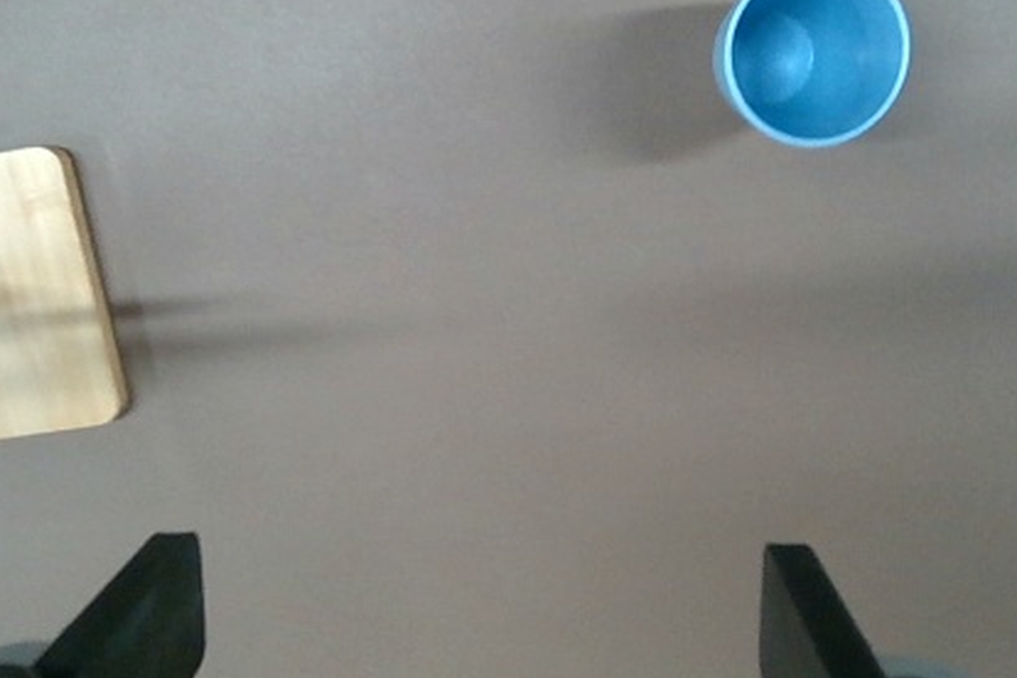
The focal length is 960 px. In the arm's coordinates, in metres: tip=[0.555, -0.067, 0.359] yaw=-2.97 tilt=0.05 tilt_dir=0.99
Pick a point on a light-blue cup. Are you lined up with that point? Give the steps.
Light-blue cup: at (816, 40)
Going straight down, the gripper lands at: (548, 265)
Gap right in the picture ≈ 0.141 m
Gap up in the picture ≈ 0.120 m
Picture right, in the arm's axes = (cos(yaw), sin(yaw)) = (cos(-2.97), sin(-2.97)) = (-0.985, -0.171)
Picture up, in the arm's axes = (-sin(yaw), cos(yaw)) = (0.171, -0.985)
Move = gap right · picture right + gap up · picture up = 0.141 · (-0.985, -0.171) + 0.120 · (0.171, -0.985) = (-0.118, -0.142) m
Target = tip + move = (0.555, -0.067) + (-0.118, -0.142) = (0.437, -0.209) m
Length of the move = √((-0.118)² + (-0.142)²) = 0.185 m
Lined up (within 0.02 m)? 0.185 ≥ 0.02, so no
